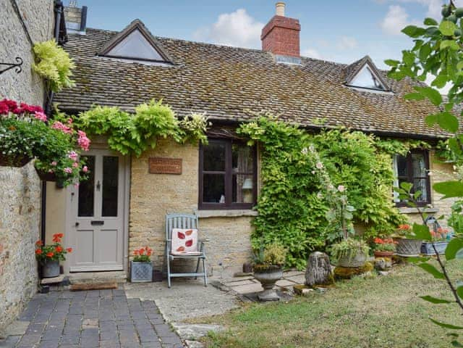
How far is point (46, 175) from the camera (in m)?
4.92
